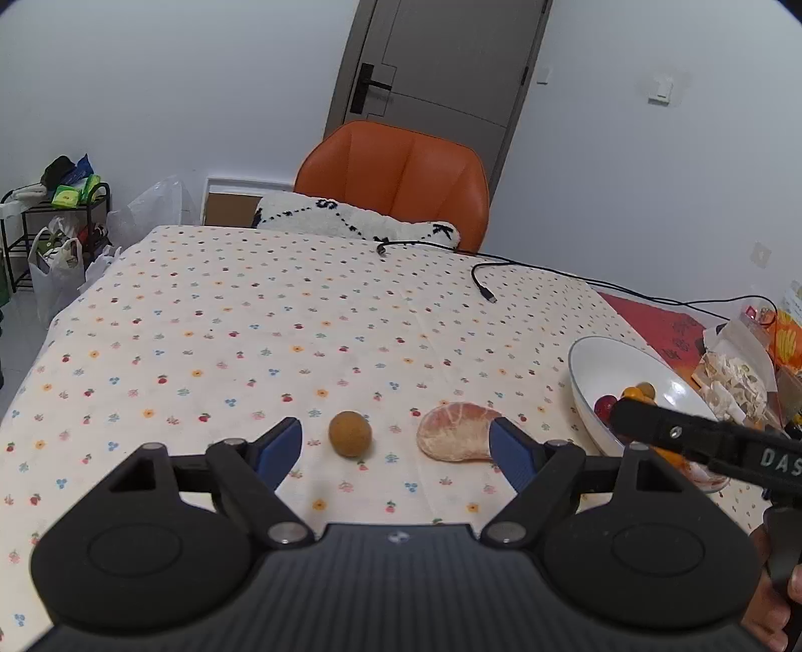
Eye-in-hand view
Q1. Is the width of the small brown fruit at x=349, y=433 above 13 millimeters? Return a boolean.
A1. true

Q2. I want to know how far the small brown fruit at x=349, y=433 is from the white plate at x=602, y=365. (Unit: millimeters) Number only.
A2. 268

